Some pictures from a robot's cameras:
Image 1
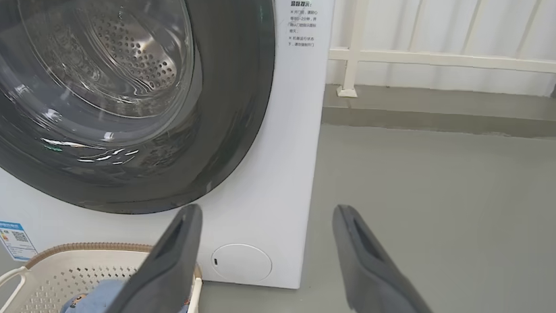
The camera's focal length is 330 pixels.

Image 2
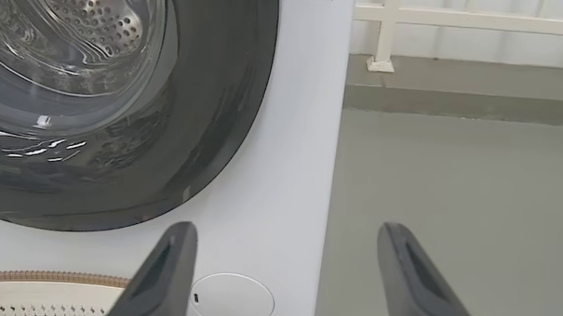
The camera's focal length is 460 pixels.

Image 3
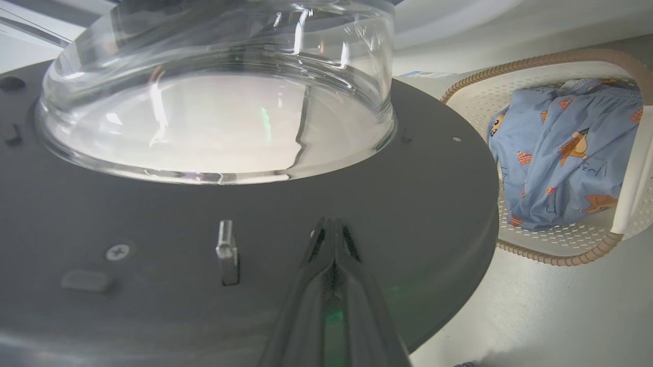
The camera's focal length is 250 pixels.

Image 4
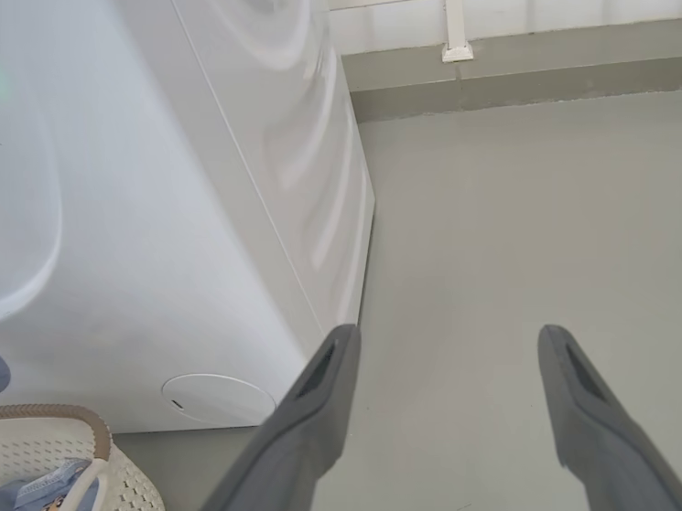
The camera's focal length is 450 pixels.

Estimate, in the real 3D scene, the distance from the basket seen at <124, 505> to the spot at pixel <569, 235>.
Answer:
59.7 cm.
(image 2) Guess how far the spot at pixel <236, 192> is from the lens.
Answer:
47.5 cm.
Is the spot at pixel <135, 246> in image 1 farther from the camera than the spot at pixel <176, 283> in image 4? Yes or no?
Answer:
Yes.
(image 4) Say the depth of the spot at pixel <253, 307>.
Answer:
35.9 cm.
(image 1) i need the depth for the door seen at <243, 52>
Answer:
33.7 cm.
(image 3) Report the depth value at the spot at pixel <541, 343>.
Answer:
44.3 cm.
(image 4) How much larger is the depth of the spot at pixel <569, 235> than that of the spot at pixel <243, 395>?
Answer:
15.2 cm.
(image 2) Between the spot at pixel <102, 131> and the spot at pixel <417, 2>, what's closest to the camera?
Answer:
The spot at pixel <102, 131>.
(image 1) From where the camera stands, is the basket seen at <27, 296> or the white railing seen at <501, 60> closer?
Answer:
The basket.
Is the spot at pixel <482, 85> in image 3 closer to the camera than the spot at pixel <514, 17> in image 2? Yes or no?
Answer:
Yes.
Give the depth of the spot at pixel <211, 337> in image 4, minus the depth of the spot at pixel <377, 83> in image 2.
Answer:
-78.9 cm.
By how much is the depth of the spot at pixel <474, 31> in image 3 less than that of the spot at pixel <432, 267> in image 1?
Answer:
37.1 cm.
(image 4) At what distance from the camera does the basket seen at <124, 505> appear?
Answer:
41.1 cm.
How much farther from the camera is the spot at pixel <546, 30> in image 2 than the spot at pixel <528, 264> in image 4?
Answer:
56.4 cm.
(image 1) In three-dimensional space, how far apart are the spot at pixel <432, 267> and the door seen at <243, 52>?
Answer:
59.0 cm.
